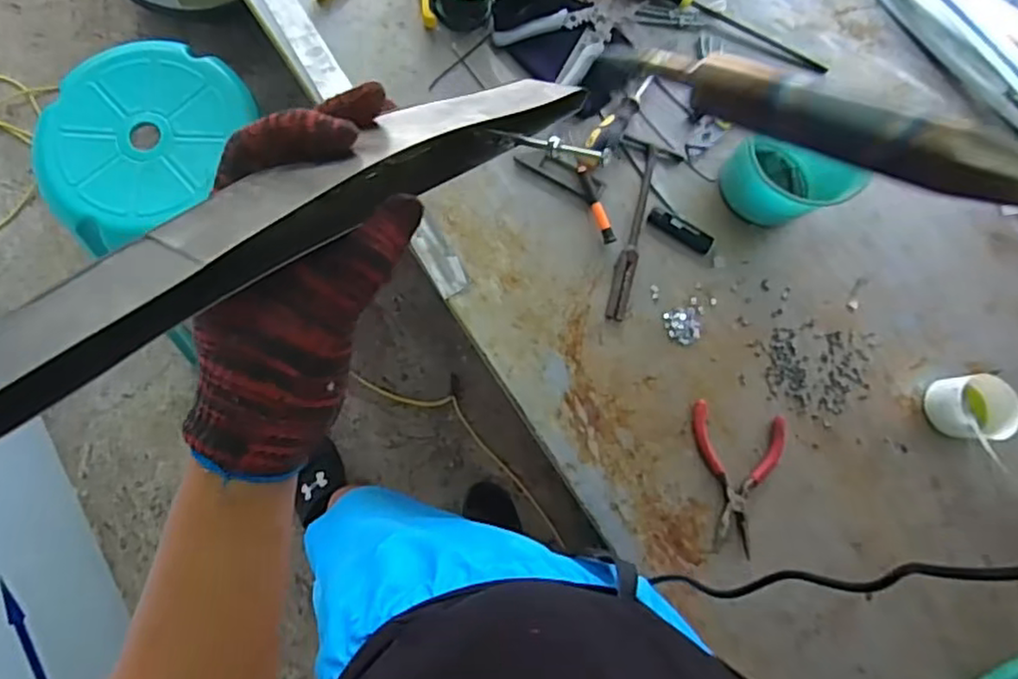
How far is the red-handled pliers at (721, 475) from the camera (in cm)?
70.3
